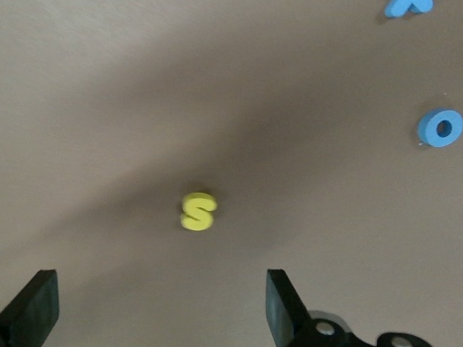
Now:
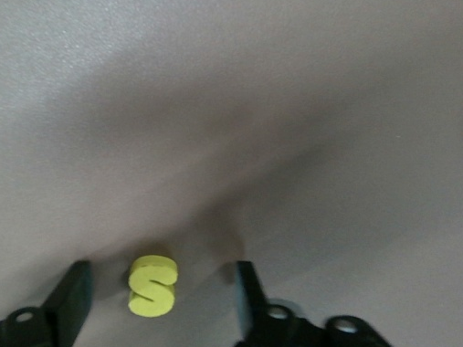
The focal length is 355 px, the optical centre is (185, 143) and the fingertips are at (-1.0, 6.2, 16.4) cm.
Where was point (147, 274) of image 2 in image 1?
[195, 203]
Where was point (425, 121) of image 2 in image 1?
[382, 118]
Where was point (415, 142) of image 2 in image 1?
[375, 131]
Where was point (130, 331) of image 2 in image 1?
[181, 238]
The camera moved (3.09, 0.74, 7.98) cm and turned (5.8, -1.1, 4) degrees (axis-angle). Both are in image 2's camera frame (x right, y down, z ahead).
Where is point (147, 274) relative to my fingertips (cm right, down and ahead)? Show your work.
In image 1: (195, 203)
Lens distortion: small
With the camera's turn undone = (195, 203) rotated by (-5.8, 1.1, -4) degrees = (208, 240)
Shift in x = 208 - 147 = 61 px
Pixels from centre = 208 - 185 = 23 px
Depth = (focal length * move right - pixels from centre * move ahead) / shift = (355 * 3.09 - 23 * 7.98) / 61 = (1096.95 - 183.54) / 61 = 913.41 / 61 = 15.0 cm
Right of the camera = (x - centre x) * depth / focal length = (147 - 185) * 15.0 / 355 = -1.6 cm
Down from the camera = (y - centre y) * depth / focal length = (274 - 143) * 15.0 / 355 = 5.5 cm
Offset = (right, down, depth) - fingertips = (-1.6, 5.5, 15.0) - (-1.0, 6.2, 16.4) = (-0.6, -0.7, -1.4) cm
Is that point where the fingertips would close? yes
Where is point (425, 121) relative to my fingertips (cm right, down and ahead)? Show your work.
In image 1: (382, 118)
Lens distortion: small
With the camera's turn undone = (382, 118) rotated by (-5.8, 1.1, -4) degrees = (389, 140)
Shift in x = 389 - 425 = -36 px
Pixels from centre = 389 - 185 = 204 px
Depth = (focal length * move right - pixels from centre * move ahead) / shift = (355 * 3.09 - 204 * 7.98) / (-36) = (1096.95 - 1627.92) / (-36) = -530.97 / (-36) = 14.7 cm
Right of the camera = (x - centre x) * depth / focal length = (425 - 185) * 14.7 / 355 = 9.9 cm
Down from the camera = (y - centre y) * depth / focal length = (121 - 143) * 14.7 / 355 = -0.9 cm
Offset = (right, down, depth) - fingertips = (9.9, -0.9, 14.7) - (-1.0, 6.2, 16.4) = (10.9, -7.1, -1.7) cm
Is that point where the fingertips would close? no
